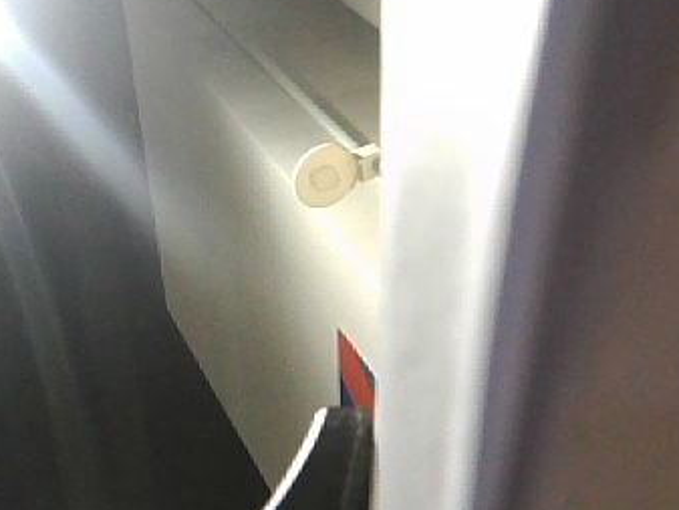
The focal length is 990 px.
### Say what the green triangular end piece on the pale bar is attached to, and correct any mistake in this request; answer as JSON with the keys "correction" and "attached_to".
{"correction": "The end piece is round and cream-coloured, not green and triangular.", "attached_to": "the end of the pale rounded bar"}

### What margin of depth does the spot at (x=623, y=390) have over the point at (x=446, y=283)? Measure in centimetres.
Approximately 3.9 cm

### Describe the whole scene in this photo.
A pale, box-like surface with a rounded bar ending in a round disc fills the middle of the view, with a dark area to its left. A bright white vertical strip and a blurry purplish-brown area take up the right side. Near the bottom, a dark piece with a bright edge sits in front of a small red and blue patch.

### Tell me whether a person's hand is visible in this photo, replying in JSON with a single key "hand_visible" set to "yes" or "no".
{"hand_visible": "no"}

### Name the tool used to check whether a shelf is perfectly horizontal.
A spirit level

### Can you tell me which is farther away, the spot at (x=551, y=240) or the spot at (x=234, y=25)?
The spot at (x=234, y=25)

